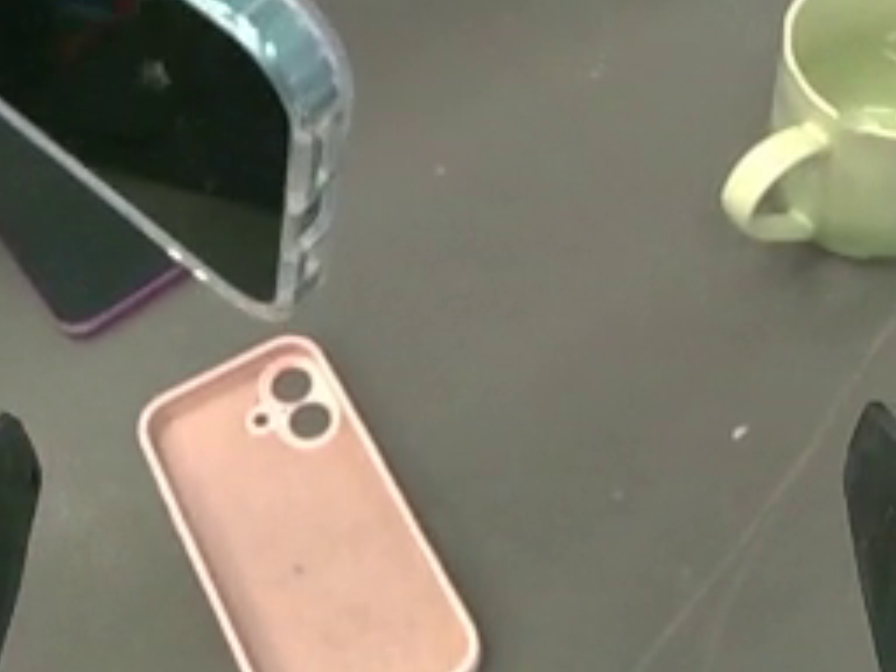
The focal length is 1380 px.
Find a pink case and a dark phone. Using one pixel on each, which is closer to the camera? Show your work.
Pink case: at (341, 610), depth ≈ 47.8 cm
Dark phone: at (92, 267), depth ≈ 55.7 cm
Compare the depths: 47.8 < 55.7
Closer to the camera: pink case
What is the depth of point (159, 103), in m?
0.19
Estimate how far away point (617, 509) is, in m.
0.49
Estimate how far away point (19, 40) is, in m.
0.21
